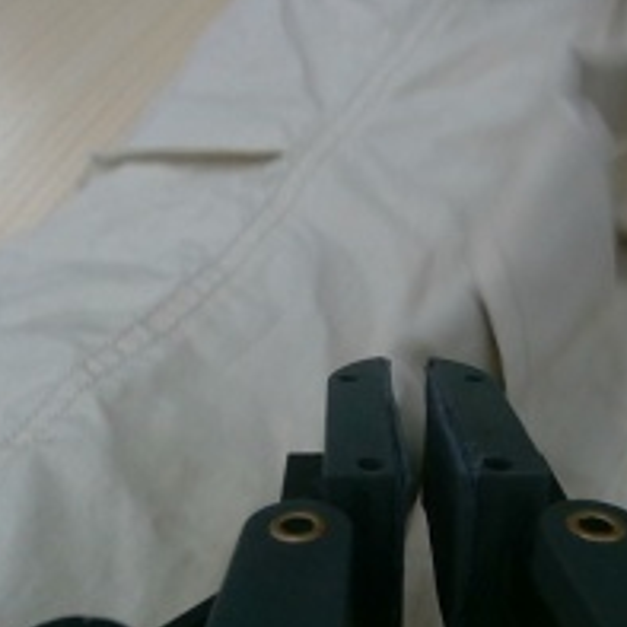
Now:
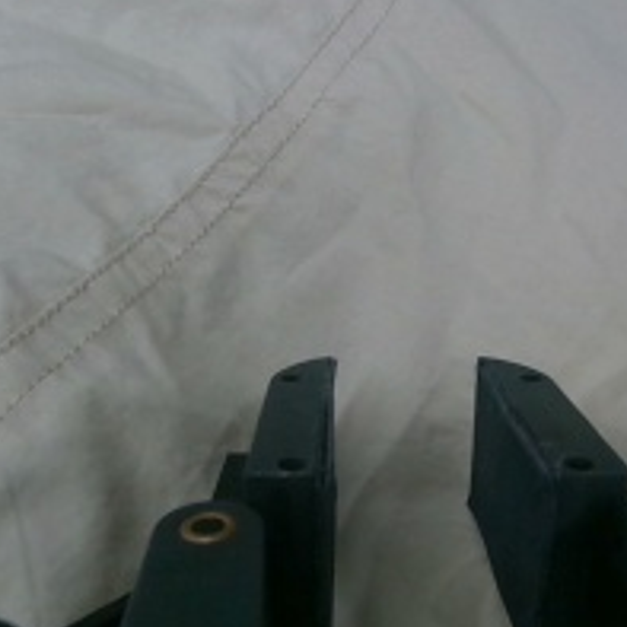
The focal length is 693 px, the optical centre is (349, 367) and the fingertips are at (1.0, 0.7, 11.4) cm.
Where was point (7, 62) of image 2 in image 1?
[30, 288]
